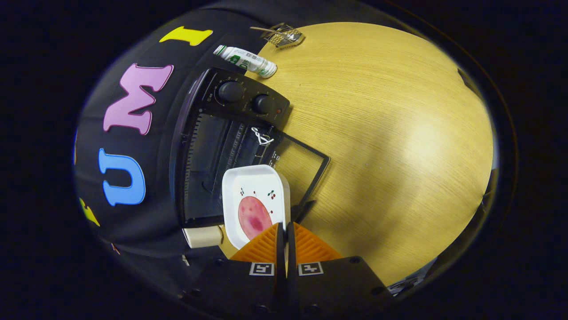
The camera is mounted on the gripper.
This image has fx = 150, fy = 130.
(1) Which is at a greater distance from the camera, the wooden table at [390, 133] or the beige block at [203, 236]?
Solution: beige block
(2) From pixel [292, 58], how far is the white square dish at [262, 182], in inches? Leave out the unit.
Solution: 15.1
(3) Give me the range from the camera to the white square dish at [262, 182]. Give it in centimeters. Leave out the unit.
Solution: 19.1
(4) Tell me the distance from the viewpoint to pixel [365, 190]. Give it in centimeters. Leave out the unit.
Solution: 19.8
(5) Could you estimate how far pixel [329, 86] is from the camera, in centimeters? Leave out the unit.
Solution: 23.5
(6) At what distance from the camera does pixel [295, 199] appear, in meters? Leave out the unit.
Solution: 0.275
